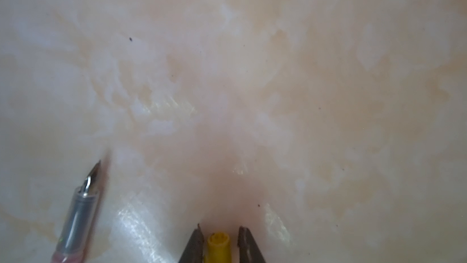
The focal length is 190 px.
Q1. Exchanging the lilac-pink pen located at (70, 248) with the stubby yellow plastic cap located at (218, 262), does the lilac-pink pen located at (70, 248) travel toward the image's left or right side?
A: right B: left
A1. A: right

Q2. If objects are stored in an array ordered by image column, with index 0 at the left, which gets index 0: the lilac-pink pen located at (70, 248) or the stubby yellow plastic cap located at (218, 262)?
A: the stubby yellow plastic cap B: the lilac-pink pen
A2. B: the lilac-pink pen

